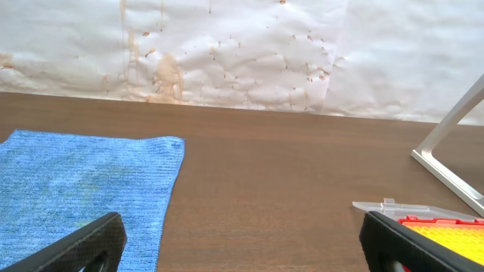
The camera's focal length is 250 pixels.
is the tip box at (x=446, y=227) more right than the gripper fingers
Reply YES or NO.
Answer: YES
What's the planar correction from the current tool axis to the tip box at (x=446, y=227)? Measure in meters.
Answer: Go 0.210 m right and 0.122 m down.
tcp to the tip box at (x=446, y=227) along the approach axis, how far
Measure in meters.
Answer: 0.127 m or so.
